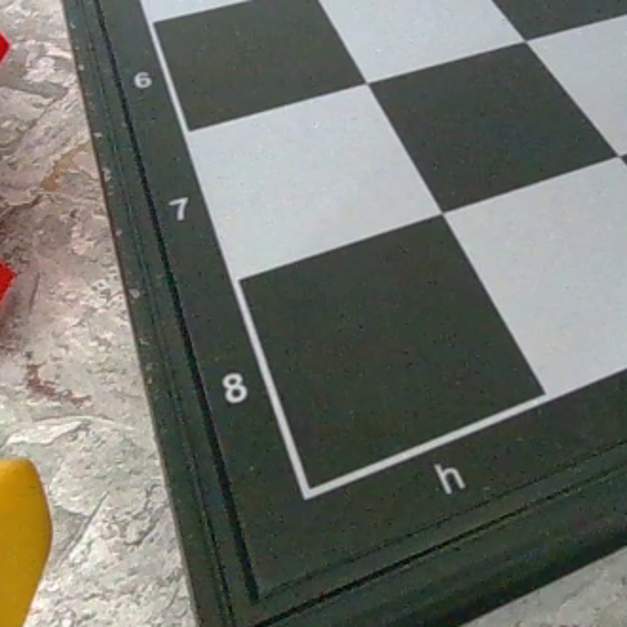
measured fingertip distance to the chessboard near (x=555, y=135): 8.6 cm
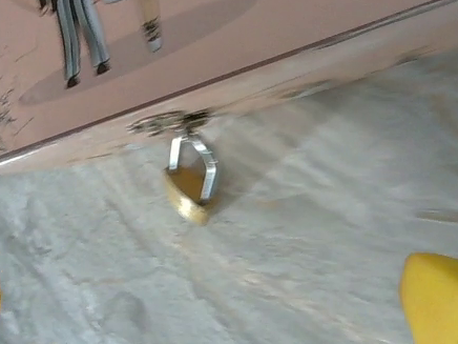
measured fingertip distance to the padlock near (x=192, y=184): 11.2 cm
